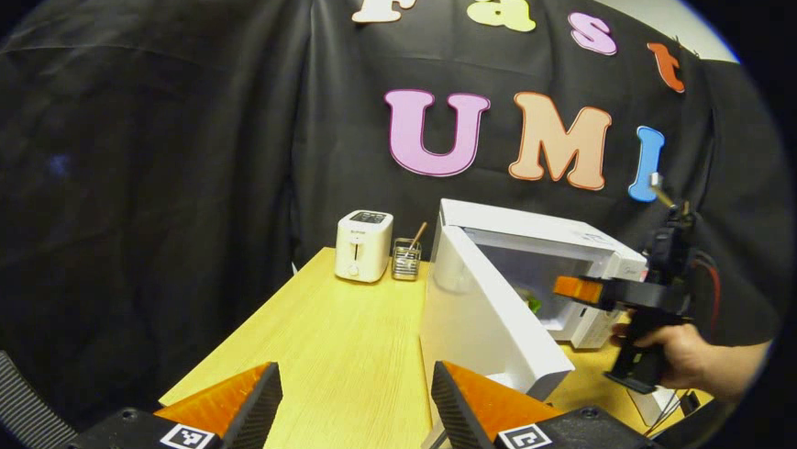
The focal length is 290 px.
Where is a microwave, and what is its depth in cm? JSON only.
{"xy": [551, 248], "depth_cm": 41.1}
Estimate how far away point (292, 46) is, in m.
0.70
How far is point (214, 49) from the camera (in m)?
0.47
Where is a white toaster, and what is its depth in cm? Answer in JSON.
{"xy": [363, 246], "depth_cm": 67.8}
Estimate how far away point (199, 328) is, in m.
0.65
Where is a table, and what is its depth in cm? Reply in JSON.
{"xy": [340, 344], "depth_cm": 46.8}
